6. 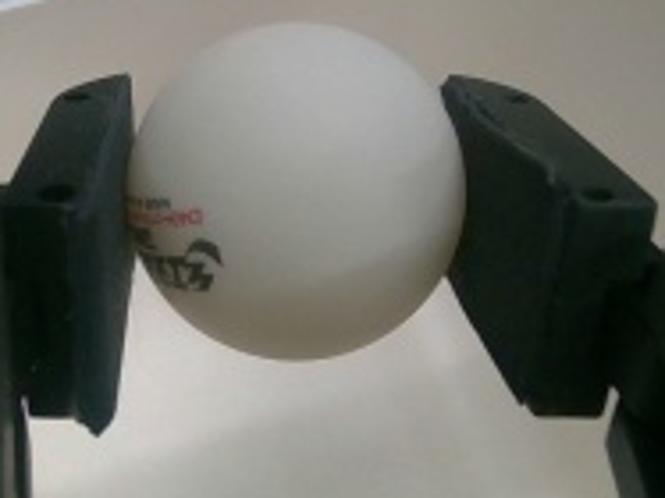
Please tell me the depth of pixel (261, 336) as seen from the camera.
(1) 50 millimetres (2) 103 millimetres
2
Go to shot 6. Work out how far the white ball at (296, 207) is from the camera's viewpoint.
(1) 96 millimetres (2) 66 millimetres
1
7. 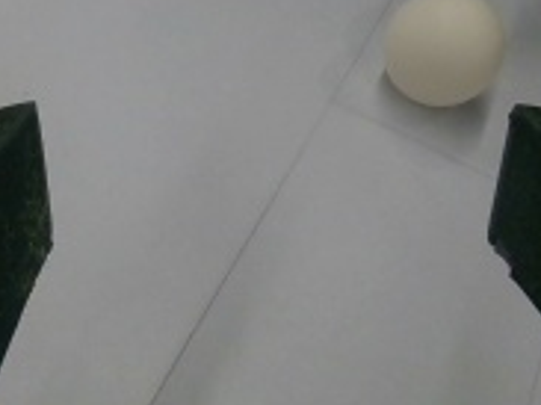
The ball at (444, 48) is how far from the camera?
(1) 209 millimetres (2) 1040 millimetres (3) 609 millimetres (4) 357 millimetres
1
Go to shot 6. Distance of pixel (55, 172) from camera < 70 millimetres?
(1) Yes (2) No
2
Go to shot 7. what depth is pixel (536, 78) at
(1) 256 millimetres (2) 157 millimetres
1
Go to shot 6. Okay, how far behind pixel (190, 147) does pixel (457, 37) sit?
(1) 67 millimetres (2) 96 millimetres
2
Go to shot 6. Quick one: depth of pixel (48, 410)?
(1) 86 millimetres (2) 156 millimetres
1
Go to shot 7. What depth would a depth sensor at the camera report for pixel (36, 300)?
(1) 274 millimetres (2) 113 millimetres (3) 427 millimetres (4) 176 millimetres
4
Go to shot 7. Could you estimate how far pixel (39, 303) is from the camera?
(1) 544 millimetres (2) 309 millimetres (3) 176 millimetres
3
